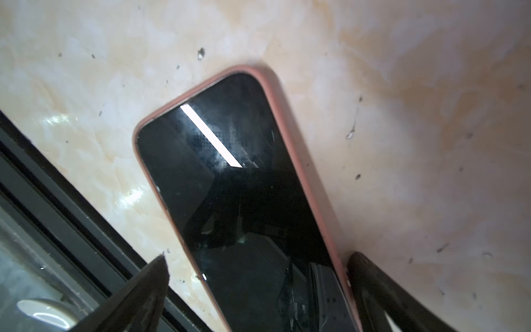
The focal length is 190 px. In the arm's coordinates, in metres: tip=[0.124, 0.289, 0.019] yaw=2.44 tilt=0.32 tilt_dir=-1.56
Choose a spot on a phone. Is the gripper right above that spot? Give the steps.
Phone: pixel (211, 148)
Going straight down, the gripper lands at: (257, 257)
Error right in the picture: about -0.022 m
Error up in the picture: about 0.055 m
Picture right, in the arm's axes = (cos(yaw), sin(yaw)) = (cos(2.44), sin(2.44)) = (-0.764, 0.645)
Picture up, in the arm's axes = (-sin(yaw), cos(yaw)) = (-0.645, -0.764)
Move = error right * picture right + error up * picture up = -0.022 * (-0.764, 0.645) + 0.055 * (-0.645, -0.764) = (-0.019, -0.056) m
New position = tip + move = (0.124, 0.289) + (-0.019, -0.056) = (0.105, 0.233) m
Length of the move = sqrt((-0.019)^2 + (-0.056)^2) = 0.059 m
Lined up (within 0.02 m)? 0.059 >= 0.02, so no
